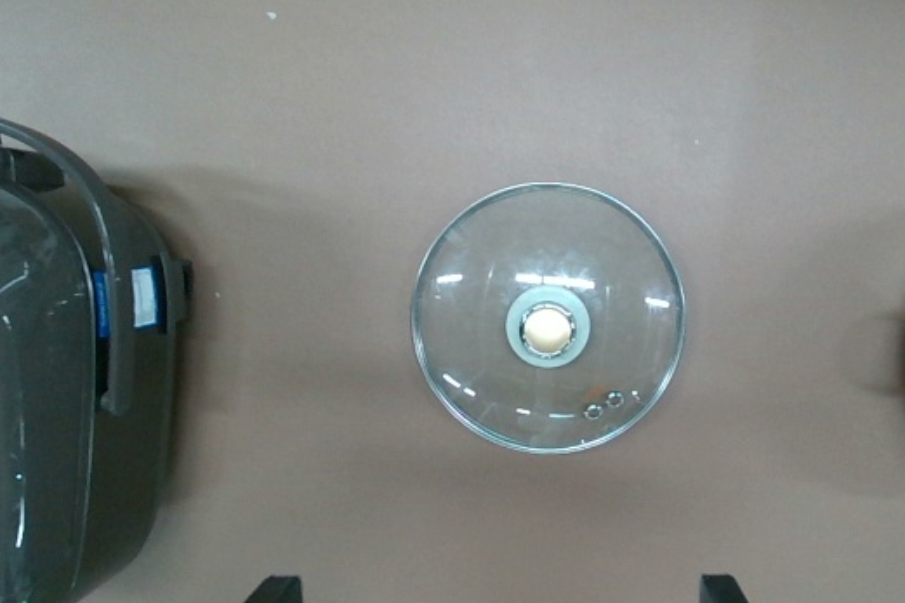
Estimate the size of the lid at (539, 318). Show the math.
Actual span ≈ 24.0 cm
Edge pixels: (412, 318), (683, 318)
Span in the image = 683 − 412 = 271 px
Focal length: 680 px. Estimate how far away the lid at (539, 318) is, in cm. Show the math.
Distance from the camera = focal length × actual span / span in the image = 680 × 24.0 / 271 = 60.2 cm
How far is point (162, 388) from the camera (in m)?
0.551
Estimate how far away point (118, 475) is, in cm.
50.6
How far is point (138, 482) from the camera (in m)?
0.535
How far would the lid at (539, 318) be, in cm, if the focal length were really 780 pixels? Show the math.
Distance from the camera = focal length × actual span / span in the image = 780 × 24.0 / 271 = 69.1 cm
